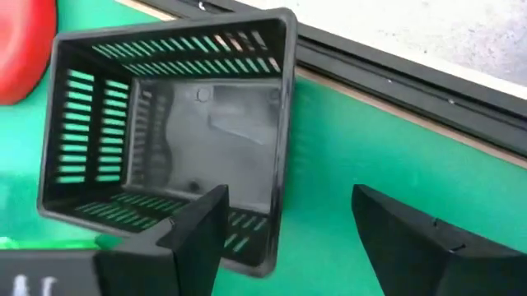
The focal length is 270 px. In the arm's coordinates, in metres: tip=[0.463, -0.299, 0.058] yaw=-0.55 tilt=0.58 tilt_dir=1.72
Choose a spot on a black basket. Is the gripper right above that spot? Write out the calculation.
Black basket: pixel (170, 91)
Spot straight below the gripper: (316, 187)
Gap right in the picture ≈ -0.106 m
Gap up in the picture ≈ 0.068 m
Picture right, in the arm's axes = (cos(yaw), sin(yaw)) = (cos(-0.55), sin(-0.55)) = (0.853, -0.523)
Picture up, in the arm's axes = (-sin(yaw), cos(yaw)) = (0.523, 0.853)
Move = gap right × picture right + gap up × picture up = -0.106 × (0.853, -0.523) + 0.068 × (0.523, 0.853) = (-0.055, 0.113) m
Target = tip + move = (0.463, -0.299) + (-0.055, 0.113) = (0.408, -0.186) m
Distance to move = √((-0.055)² + 0.113²) = 0.126 m
Lined up (within 0.02 m)? 0.126 ≥ 0.02, so no
